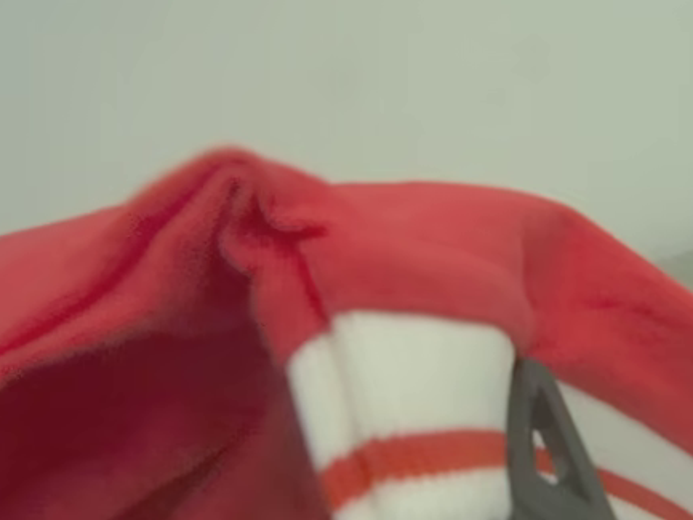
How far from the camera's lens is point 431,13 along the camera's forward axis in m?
0.398

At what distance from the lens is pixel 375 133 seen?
41.8cm

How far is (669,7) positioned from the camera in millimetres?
422

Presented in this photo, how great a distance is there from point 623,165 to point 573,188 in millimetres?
35

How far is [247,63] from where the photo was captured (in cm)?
39.0

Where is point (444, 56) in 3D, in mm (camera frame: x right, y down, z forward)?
(51, -102, 408)

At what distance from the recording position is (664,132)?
1.486 ft

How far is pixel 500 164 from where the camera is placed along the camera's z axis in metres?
0.439

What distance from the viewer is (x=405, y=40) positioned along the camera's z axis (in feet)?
1.316

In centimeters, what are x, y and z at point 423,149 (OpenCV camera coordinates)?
(4.2, -5.9, 42.8)

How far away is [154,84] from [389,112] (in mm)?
110

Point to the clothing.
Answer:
[47,448]

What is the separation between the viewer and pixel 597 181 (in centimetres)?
45.7
